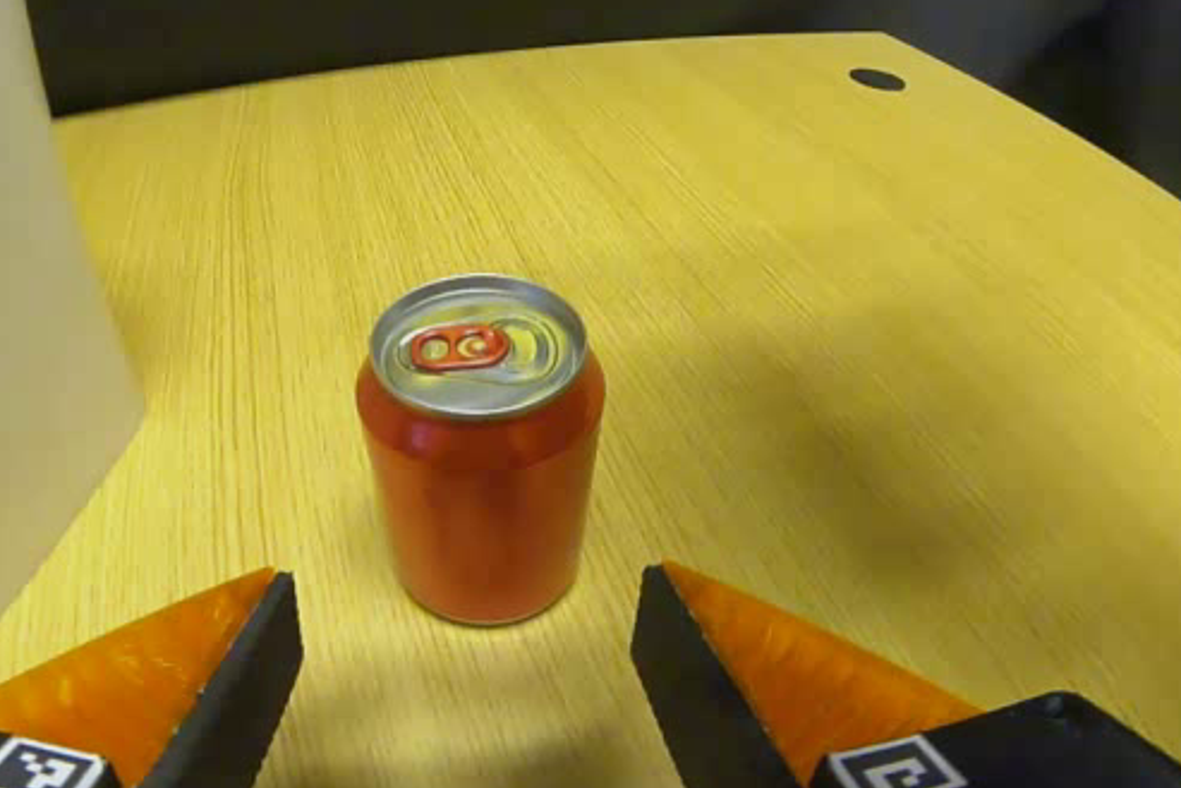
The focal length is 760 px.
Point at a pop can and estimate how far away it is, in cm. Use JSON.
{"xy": [480, 451], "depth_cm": 15.8}
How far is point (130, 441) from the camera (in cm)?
27.4
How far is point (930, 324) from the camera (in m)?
0.314
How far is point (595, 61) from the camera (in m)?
0.591
